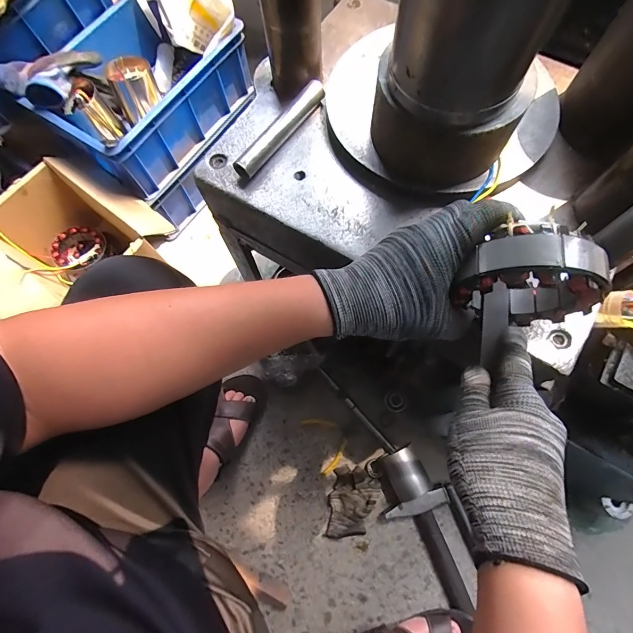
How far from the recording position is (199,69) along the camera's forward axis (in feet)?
2.348

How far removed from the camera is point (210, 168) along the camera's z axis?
1.411ft

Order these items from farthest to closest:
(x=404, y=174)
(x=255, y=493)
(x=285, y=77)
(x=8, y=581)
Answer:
(x=255, y=493) → (x=285, y=77) → (x=404, y=174) → (x=8, y=581)

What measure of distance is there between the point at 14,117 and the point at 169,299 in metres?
0.752

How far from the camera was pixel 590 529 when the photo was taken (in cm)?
66.8

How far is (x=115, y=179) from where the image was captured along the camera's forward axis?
2.626 feet

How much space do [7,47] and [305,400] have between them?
899mm

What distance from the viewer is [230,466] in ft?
2.400

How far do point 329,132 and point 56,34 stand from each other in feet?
2.364

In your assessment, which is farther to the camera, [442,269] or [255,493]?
[255,493]

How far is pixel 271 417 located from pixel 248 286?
523 mm

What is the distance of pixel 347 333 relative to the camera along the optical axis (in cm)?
29.4

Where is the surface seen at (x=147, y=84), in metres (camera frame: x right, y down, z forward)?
(-0.356, -0.486, 0.755)

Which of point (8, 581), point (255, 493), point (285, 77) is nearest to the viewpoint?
point (8, 581)

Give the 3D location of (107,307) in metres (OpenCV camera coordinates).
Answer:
(-0.160, -0.007, 0.276)

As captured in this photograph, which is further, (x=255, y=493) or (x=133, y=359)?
(x=255, y=493)

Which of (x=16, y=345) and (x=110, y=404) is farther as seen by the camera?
(x=110, y=404)

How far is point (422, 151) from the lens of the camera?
1.141 ft

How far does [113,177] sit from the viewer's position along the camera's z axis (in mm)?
798

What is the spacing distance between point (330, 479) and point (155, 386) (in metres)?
0.535

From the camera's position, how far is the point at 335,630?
2.104 ft

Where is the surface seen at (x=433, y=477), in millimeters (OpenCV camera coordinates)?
(228, 314, 702)

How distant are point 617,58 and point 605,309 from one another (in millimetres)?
263
